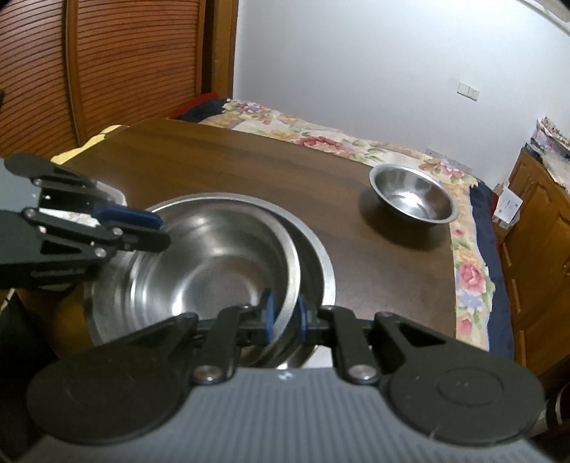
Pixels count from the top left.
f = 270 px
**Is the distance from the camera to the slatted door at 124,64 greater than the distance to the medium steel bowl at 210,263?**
Yes

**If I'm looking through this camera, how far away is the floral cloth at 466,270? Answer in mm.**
640

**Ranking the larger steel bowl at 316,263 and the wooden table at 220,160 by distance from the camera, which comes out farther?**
wooden table

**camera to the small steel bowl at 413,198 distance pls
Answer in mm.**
352

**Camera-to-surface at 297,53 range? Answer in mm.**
1751

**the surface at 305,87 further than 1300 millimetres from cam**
Yes

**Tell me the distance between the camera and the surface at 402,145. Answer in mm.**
1867

